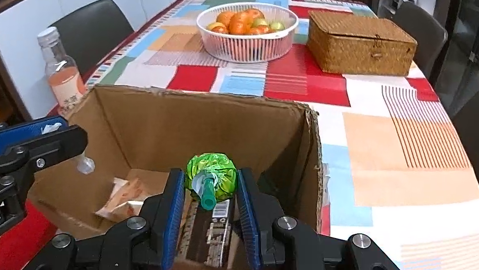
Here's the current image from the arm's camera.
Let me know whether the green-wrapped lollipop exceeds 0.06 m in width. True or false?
False.
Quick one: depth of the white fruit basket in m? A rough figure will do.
0.54
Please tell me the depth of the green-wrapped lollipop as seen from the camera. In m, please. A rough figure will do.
0.11
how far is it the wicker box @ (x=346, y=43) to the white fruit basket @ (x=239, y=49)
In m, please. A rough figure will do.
0.23
